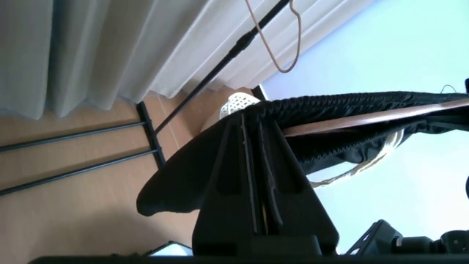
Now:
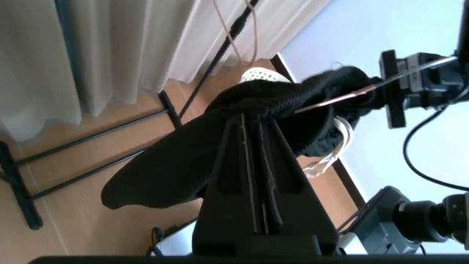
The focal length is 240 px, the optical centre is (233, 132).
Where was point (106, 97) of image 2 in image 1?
[79, 98]
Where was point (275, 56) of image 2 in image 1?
[257, 87]
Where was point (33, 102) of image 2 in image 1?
out of view
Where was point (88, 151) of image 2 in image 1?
[43, 155]
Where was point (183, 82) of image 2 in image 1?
[164, 96]
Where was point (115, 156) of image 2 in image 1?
[76, 165]
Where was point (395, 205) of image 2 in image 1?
[392, 240]
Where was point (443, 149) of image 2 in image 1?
[407, 192]
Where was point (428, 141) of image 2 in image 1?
[394, 184]
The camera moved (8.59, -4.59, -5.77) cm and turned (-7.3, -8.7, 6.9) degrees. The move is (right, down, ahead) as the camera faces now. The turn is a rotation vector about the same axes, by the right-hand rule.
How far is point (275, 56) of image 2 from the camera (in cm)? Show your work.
In image 1: (257, 87)
Lens distortion: small
With the camera's turn undone = (257, 87) rotated by (7.3, 8.7, -6.9) degrees = (288, 48)
Disparity in x = 288 - 275 = 13 px
Pixels from centre = 288 - 233 = 55 px
Depth = (focal length * move right - pixels from centre * move ahead) / disparity = (240 * 8.59 - 55 * (-5.77)) / 13 = (2061.6 - (-317.35)) / 13 = 2378.95 / 13 = 183.0 cm
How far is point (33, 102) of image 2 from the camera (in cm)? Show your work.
In image 1: out of view, so can't triangulate
Depth ≈ 92.1 cm
